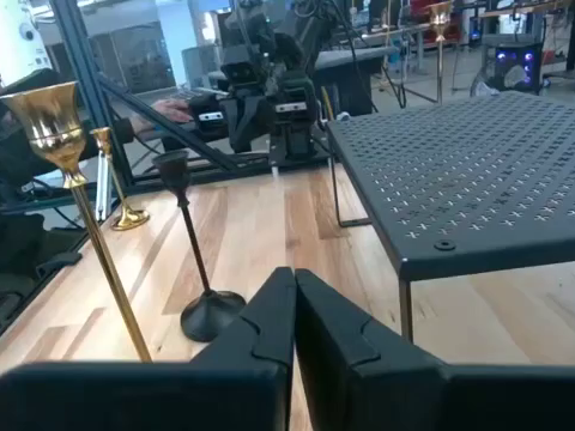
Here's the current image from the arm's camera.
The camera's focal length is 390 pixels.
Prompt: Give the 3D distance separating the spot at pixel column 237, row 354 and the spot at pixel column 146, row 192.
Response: 30.5 in.

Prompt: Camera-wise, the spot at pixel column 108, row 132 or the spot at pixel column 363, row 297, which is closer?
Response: The spot at pixel column 363, row 297.

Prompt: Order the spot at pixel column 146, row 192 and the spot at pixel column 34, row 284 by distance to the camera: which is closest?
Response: The spot at pixel column 34, row 284.

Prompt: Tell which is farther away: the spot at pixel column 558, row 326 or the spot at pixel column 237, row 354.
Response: The spot at pixel column 558, row 326.

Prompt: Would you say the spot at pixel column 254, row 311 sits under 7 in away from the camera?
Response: Yep.

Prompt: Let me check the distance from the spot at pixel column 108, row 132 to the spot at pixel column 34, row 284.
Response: 9.8 in.

